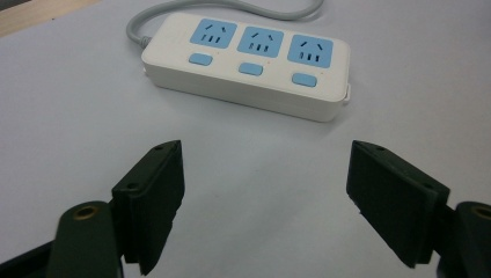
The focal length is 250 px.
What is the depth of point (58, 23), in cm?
27.6
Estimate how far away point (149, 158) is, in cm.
8.3
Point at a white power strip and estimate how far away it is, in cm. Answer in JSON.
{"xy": [273, 70], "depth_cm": 19.7}
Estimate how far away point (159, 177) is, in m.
0.075
